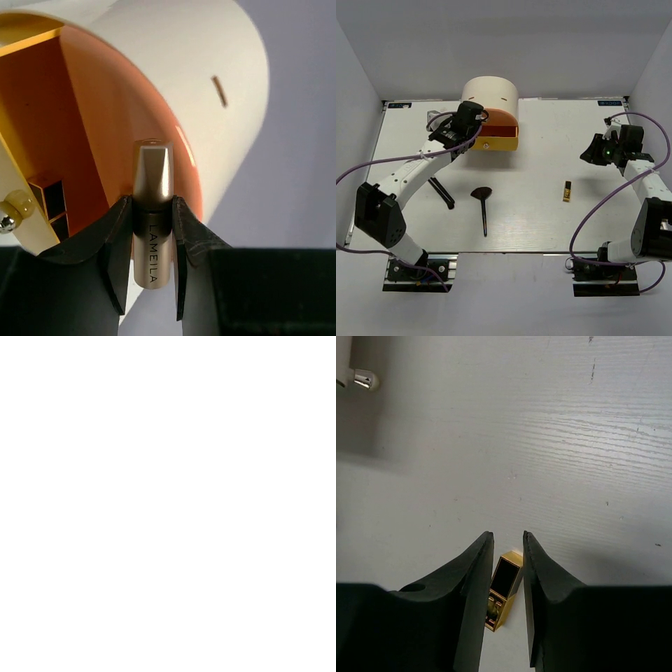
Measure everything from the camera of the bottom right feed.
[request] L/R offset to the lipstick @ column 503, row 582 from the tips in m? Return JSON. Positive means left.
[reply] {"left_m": 0.009}
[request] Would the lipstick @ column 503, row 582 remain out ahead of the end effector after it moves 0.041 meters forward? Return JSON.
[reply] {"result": false}
